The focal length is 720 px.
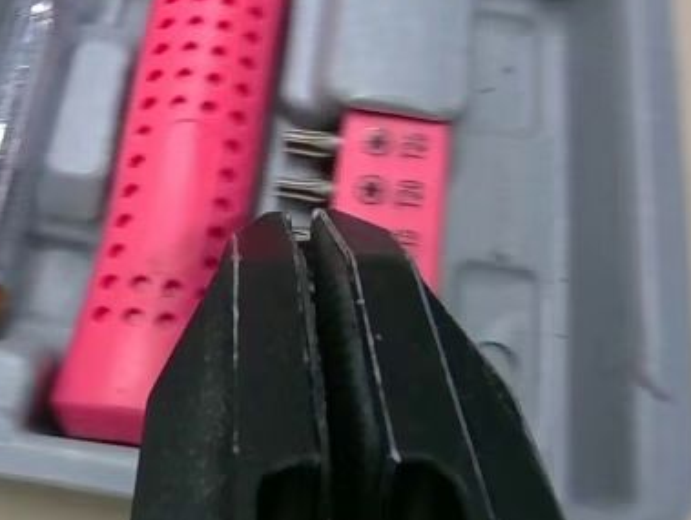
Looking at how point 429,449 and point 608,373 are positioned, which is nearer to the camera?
point 429,449

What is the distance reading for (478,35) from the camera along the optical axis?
137 mm

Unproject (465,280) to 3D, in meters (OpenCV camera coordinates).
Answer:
(0.019, 0.003, 0.119)

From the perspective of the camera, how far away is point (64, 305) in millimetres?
106

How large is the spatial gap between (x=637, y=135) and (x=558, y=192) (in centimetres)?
1.7

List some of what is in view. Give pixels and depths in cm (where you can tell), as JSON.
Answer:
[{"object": "clear tester screwdriver", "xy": [17, 115]}, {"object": "hammer handle", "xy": [190, 130], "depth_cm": 10.6}, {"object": "pink bit strip", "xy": [394, 179], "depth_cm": 11.1}]

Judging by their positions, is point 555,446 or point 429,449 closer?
point 429,449

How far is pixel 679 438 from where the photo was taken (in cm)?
10.0

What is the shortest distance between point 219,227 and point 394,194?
0.027 m

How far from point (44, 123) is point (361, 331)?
73mm

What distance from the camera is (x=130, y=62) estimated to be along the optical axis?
0.118m

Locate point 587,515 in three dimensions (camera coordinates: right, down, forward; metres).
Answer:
(0.031, 0.033, 0.097)

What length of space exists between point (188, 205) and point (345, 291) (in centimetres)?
3.6

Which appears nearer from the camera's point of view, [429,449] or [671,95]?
[429,449]

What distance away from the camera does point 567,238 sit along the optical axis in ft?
0.405

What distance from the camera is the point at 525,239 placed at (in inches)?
4.84

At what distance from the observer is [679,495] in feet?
0.320

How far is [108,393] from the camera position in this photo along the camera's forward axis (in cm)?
9.1
